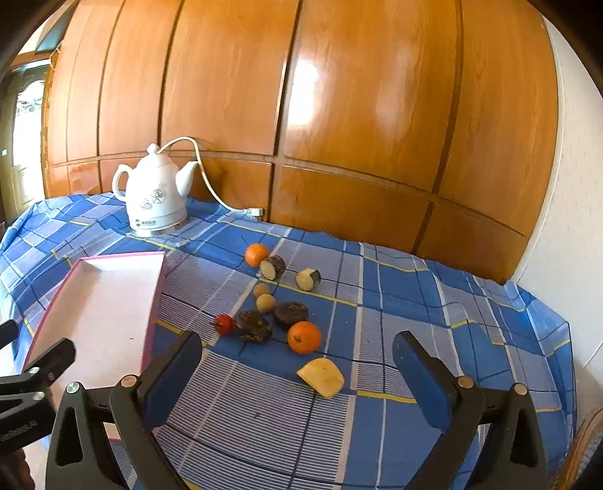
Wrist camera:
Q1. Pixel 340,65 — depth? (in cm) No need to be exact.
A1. Approximately 36 centimeters

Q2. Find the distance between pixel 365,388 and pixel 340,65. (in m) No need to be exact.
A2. Approximately 0.59 meters

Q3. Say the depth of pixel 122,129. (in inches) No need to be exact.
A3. Approximately 21 inches

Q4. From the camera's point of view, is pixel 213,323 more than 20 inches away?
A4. Nope

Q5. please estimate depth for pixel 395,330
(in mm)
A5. Approximately 317 millimeters

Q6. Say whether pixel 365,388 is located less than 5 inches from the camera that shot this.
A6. Nope

